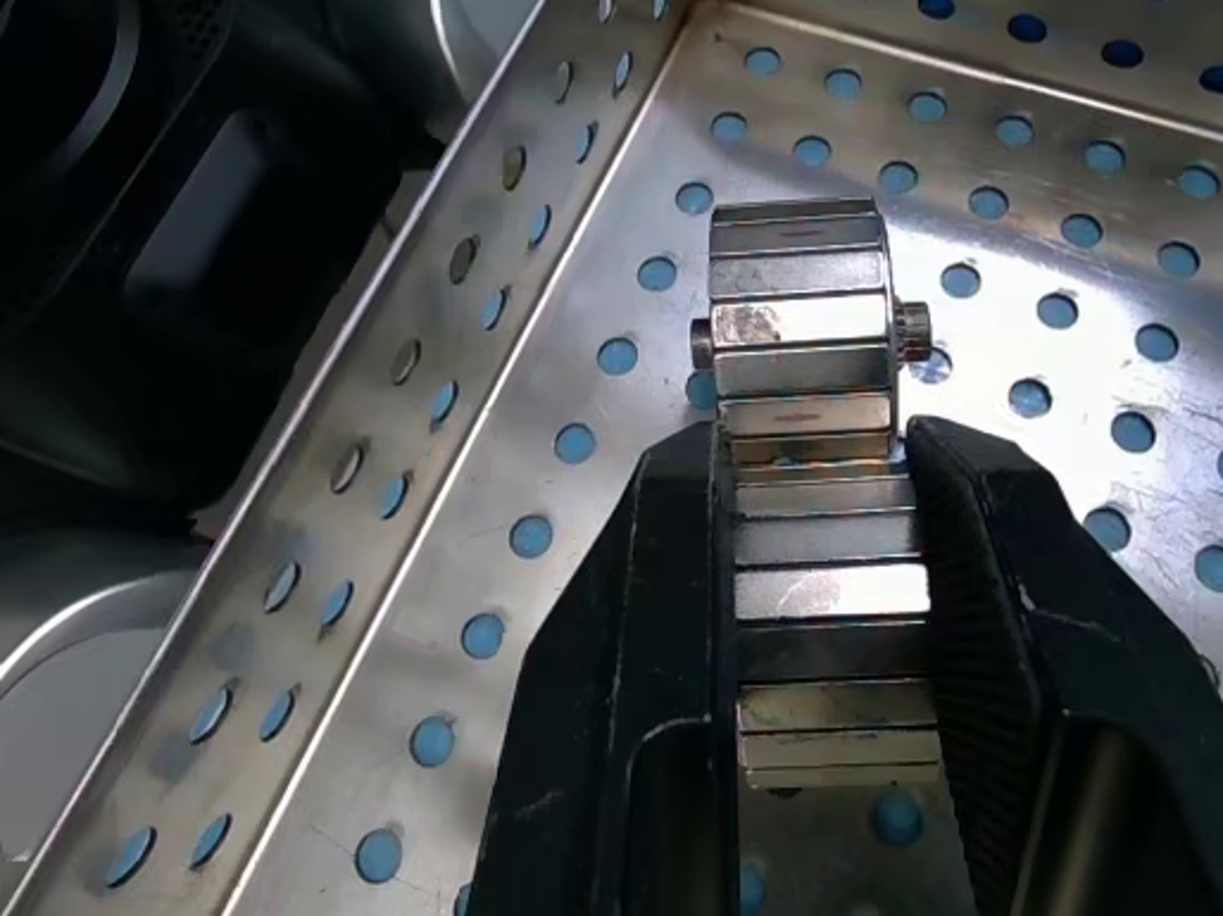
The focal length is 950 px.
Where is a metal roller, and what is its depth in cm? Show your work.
Location: (803, 308)
Edges: (804, 199), (832, 784)
Apparent size = √((832 − 804)² + (784 − 199)²) = 586 px
Real size ≈ 6.0 cm
Distance = focal length × real size ÷ apparent size = 950 × 6.0 ÷ 586 = 9.7 cm
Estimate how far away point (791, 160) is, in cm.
15.6
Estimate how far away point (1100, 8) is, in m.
0.134
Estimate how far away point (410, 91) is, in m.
0.283
